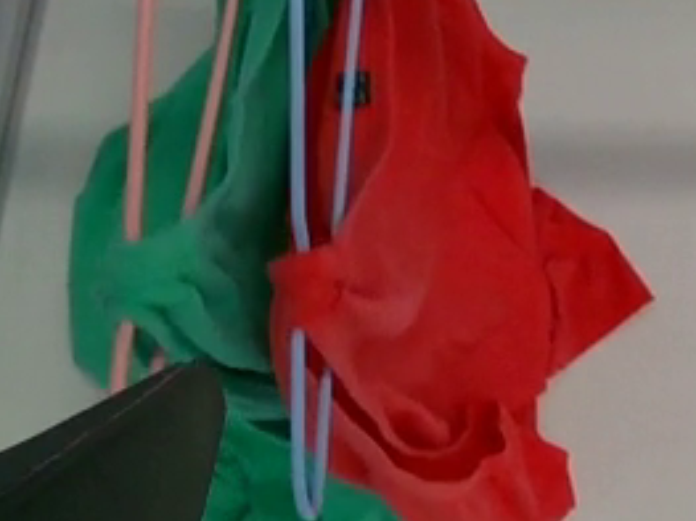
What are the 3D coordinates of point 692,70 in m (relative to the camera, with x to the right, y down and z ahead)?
(0.249, -0.139, 0.726)

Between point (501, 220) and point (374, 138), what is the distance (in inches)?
8.21

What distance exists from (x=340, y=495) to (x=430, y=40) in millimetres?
240

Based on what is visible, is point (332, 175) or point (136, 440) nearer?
point (136, 440)

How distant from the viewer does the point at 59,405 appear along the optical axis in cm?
63.7

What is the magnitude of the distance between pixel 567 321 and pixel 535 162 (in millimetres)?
122

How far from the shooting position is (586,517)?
0.591 meters

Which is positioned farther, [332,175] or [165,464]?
[332,175]

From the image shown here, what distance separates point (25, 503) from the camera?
99mm

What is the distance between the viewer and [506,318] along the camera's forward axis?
1.940 ft

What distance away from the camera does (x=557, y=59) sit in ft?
2.405

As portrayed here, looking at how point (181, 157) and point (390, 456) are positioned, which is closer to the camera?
point (390, 456)

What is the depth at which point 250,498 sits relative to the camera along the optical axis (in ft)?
1.891

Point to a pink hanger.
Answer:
(149, 3)

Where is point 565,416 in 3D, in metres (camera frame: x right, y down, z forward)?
(0.131, 0.095, 0.618)

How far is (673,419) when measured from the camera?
0.613 metres

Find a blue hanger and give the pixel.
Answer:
(300, 432)

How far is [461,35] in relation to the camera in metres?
0.562

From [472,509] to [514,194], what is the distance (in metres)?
0.214
